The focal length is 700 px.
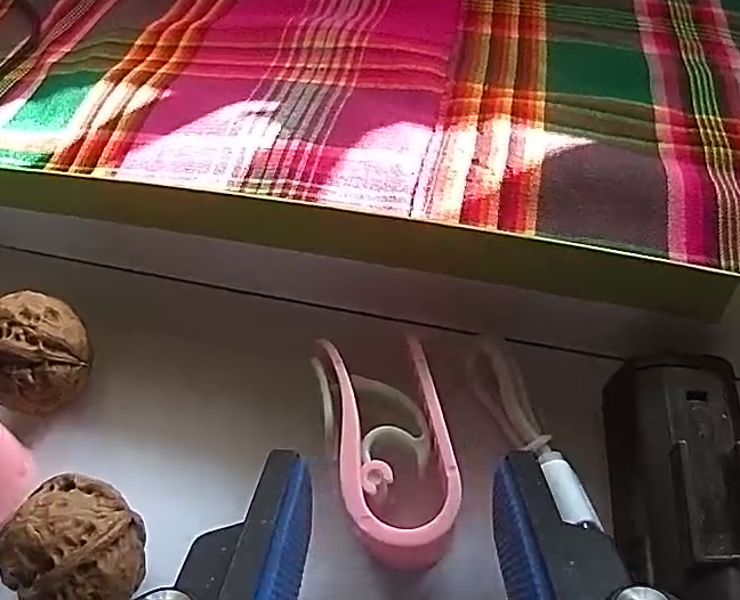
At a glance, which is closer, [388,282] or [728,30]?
[388,282]

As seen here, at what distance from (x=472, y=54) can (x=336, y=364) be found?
14.3 centimetres

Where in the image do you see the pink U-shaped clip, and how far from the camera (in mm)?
[397,467], 130 mm

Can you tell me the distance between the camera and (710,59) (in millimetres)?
227

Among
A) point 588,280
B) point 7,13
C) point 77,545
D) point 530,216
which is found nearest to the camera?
point 77,545

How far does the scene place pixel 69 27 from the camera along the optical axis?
28.2 cm

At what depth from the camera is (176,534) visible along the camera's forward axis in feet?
0.453

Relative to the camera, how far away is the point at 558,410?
0.480 ft

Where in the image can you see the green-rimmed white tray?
(286, 215)

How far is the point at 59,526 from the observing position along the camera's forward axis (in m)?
0.113

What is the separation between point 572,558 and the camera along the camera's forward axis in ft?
0.282

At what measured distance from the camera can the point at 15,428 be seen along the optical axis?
15.6 centimetres

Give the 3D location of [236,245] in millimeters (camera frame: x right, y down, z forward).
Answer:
(-30, -12, 158)

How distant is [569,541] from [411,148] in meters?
0.139

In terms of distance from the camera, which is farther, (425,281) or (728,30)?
(728,30)

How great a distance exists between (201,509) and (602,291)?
0.309ft

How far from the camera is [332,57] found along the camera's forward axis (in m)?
0.238

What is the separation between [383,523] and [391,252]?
0.182ft

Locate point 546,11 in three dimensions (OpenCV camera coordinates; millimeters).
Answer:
(68, -112, 250)
